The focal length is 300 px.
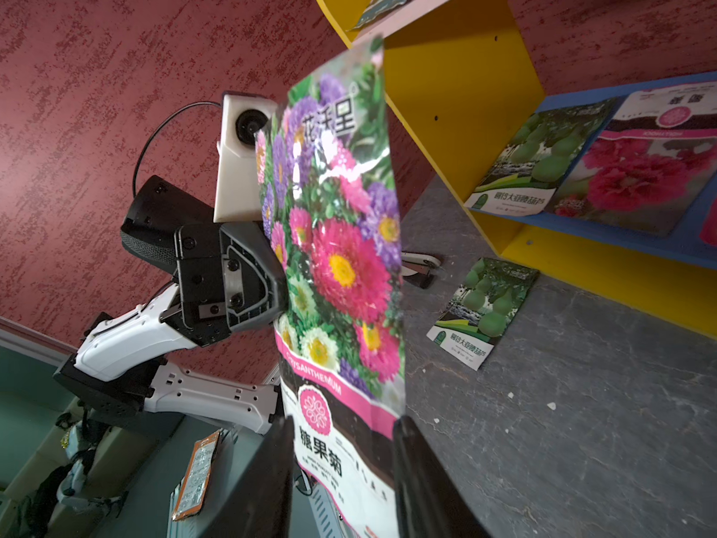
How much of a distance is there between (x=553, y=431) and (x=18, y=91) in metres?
0.951

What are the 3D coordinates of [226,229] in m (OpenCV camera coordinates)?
(-0.081, -0.023, 0.178)

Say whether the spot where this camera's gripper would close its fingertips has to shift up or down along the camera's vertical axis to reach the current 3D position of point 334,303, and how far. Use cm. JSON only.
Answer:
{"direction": "up", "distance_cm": 3.7}

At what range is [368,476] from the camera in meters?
0.120

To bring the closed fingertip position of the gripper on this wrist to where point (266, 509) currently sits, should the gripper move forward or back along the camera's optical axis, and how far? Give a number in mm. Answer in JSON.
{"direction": "back", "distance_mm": 28}

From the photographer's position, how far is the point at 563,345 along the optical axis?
42.5 centimetres

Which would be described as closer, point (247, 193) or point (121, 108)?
point (247, 193)

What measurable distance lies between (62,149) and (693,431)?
0.967 m

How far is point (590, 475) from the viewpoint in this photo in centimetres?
34.6

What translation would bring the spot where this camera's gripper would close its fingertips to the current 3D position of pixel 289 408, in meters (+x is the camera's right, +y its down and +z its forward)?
(-0.034, 0.026, 0.077)

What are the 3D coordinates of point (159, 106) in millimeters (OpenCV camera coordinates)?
(-398, -303, 568)

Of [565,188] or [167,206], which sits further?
[565,188]

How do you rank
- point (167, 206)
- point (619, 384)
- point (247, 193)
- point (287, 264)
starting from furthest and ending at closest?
1. point (619, 384)
2. point (167, 206)
3. point (247, 193)
4. point (287, 264)

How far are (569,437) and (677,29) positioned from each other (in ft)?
1.737

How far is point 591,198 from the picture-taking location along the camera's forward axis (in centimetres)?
34.2

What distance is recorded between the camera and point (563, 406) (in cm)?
39.1

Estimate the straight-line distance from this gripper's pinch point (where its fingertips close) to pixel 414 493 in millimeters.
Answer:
31

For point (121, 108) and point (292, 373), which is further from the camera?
point (121, 108)

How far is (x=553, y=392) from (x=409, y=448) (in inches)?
16.23

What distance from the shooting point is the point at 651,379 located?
1.163 ft

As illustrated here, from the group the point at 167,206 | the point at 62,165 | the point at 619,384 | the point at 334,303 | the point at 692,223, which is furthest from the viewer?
the point at 62,165

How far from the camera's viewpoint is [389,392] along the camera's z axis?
0.325 ft

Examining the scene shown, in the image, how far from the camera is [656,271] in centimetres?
39.9

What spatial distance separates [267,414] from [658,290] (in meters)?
0.553

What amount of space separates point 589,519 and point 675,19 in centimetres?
59.4

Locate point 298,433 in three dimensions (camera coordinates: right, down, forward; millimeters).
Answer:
(-35, 86, 169)

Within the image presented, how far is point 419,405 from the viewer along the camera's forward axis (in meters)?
0.515
